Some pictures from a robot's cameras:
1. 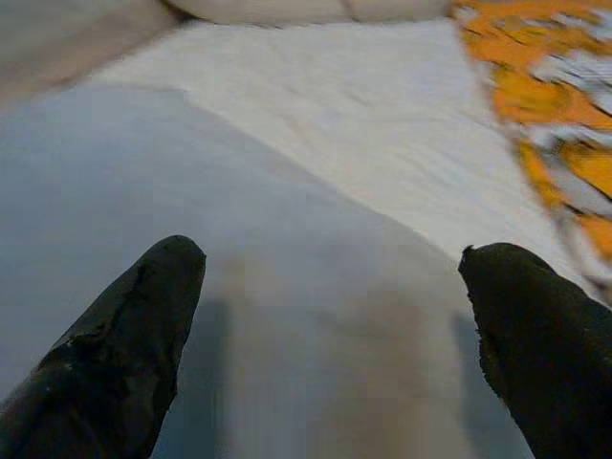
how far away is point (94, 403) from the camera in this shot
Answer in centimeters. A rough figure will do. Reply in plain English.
Looks like 6 centimeters.
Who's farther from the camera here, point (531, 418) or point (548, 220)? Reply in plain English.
Point (548, 220) is farther.
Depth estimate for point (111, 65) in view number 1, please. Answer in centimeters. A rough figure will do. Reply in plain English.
About 80 centimeters.
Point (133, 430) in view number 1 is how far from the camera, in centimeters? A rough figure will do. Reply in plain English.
Maybe 6 centimeters.
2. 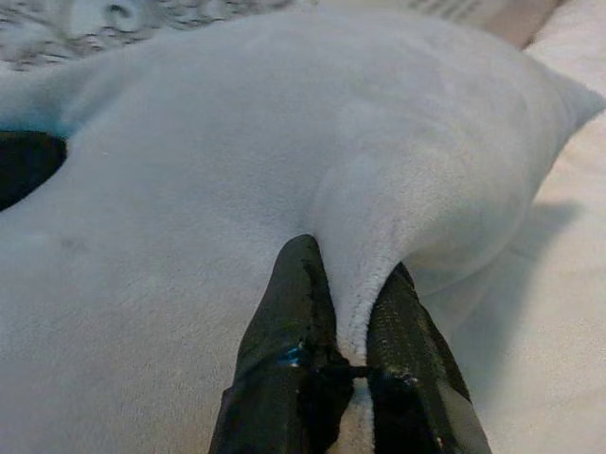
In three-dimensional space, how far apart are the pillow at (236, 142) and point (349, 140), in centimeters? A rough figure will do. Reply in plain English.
4 centimeters
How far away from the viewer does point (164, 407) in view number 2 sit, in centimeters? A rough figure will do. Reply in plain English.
Maybe 9 centimeters.
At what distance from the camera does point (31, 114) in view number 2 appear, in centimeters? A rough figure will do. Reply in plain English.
About 16 centimeters.
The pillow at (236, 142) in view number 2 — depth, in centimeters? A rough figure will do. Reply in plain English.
About 12 centimeters.
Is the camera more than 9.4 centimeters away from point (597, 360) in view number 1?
Nope
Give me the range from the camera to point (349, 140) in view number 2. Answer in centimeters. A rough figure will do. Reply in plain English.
It's roughly 11 centimeters from the lens.
